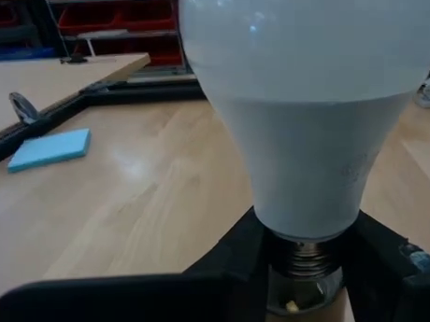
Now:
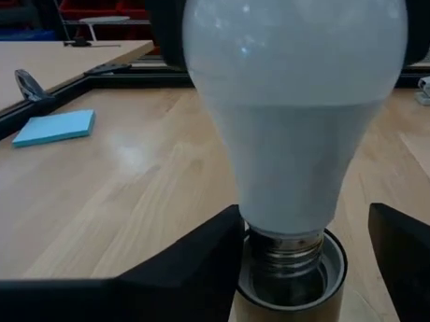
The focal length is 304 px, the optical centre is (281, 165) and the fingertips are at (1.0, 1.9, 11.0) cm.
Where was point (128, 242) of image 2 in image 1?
[125, 266]
